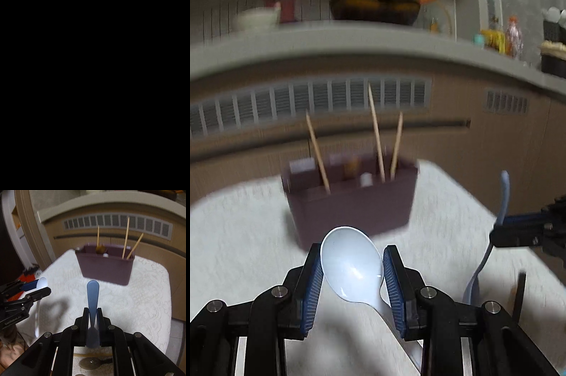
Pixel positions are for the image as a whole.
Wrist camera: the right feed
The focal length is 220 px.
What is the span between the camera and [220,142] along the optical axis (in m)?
0.348

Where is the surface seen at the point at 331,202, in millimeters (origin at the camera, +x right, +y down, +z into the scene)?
(-56, 18, 263)

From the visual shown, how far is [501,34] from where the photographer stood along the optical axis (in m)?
0.724

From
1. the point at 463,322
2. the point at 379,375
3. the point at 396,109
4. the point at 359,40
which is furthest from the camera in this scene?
the point at 396,109

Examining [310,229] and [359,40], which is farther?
[359,40]

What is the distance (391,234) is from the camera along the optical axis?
0.344 meters

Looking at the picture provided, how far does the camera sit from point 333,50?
340 mm

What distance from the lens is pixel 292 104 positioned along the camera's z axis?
0.378m

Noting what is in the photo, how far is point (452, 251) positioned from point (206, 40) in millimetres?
1119

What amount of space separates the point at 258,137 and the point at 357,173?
0.221 meters

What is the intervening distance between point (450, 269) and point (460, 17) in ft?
4.113

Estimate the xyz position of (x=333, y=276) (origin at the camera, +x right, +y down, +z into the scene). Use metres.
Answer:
(-0.024, 0.050, 0.114)

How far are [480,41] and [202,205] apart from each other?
1.116m

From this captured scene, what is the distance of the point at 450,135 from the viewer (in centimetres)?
56.1

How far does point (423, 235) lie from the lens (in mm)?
344

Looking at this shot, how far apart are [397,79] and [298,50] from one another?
0.218 m

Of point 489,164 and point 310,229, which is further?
point 489,164

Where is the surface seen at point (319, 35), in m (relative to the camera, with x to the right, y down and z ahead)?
(-0.096, -0.272, 0.312)

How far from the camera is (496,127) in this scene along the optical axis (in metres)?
0.622

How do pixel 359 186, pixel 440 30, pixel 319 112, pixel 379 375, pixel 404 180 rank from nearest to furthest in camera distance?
pixel 379 375 → pixel 359 186 → pixel 404 180 → pixel 319 112 → pixel 440 30

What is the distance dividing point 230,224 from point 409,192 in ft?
1.034

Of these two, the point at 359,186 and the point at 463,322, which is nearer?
the point at 463,322

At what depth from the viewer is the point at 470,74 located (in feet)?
1.625
